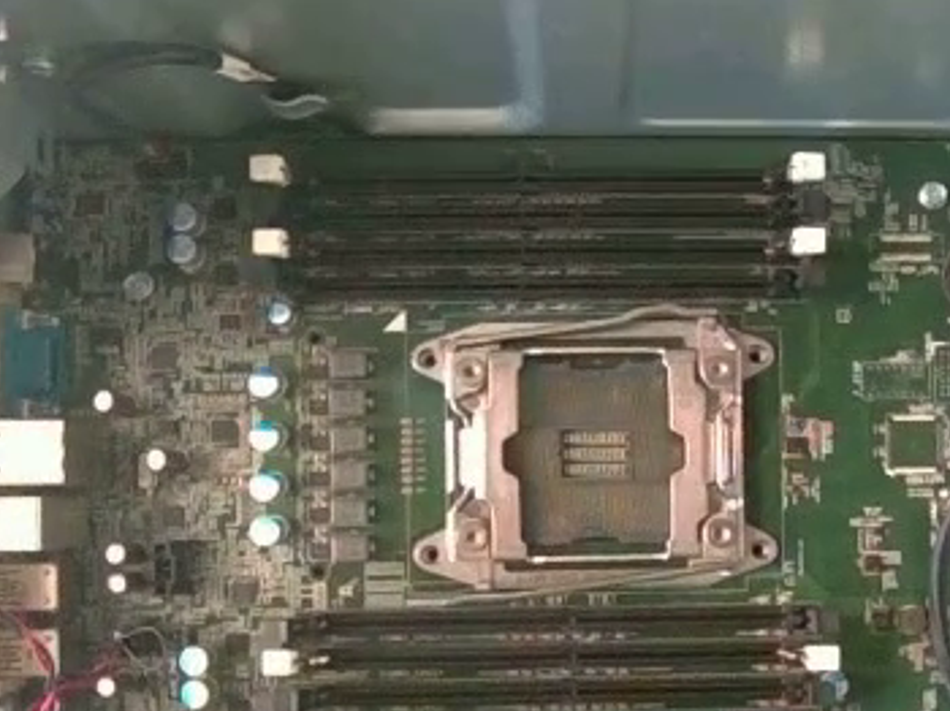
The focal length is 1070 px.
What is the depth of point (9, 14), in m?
0.23
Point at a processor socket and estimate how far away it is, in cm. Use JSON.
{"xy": [595, 430], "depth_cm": 30.8}
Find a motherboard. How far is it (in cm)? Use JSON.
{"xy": [517, 470], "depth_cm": 30.6}
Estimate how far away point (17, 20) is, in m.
0.23
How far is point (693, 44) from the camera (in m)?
0.26
